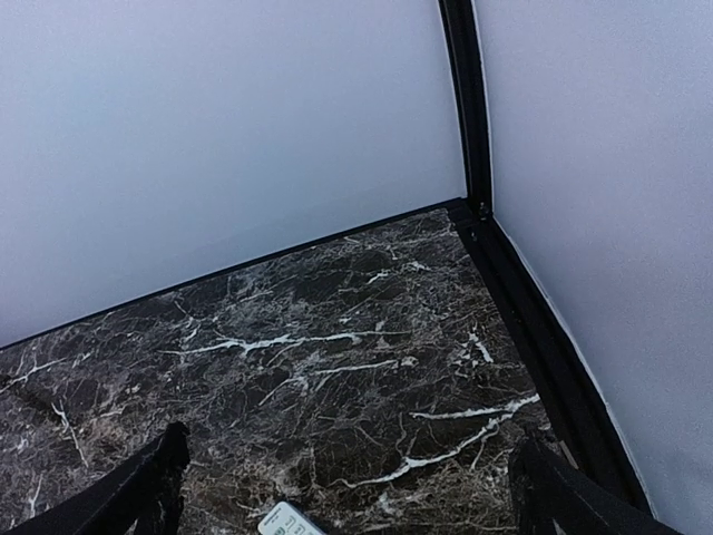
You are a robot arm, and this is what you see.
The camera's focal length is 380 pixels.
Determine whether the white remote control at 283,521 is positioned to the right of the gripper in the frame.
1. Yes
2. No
2. No
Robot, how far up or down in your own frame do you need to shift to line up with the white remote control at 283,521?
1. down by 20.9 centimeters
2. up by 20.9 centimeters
1. down by 20.9 centimeters
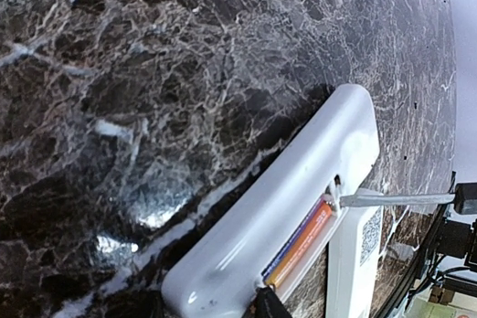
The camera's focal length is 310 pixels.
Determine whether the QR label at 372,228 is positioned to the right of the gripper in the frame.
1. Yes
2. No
1. Yes
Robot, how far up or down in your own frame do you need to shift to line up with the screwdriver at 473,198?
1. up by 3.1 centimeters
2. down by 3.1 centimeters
1. up by 3.1 centimeters
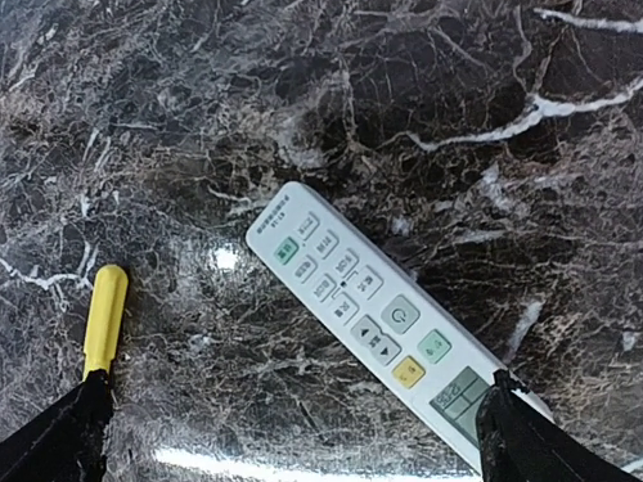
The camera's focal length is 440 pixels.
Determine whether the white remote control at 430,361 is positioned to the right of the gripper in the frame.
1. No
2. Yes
2. Yes
